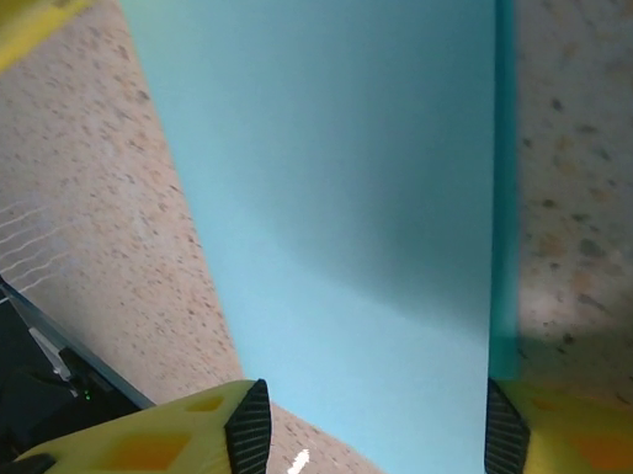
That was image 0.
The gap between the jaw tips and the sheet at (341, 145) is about five centimetres.
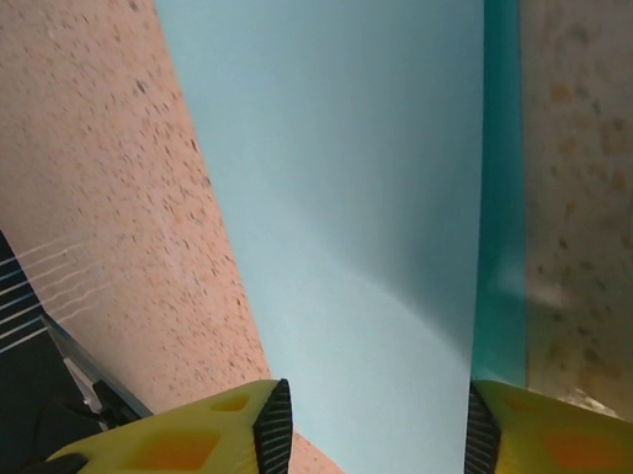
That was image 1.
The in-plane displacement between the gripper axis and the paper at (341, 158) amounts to one centimetre to the left and four centimetres up.
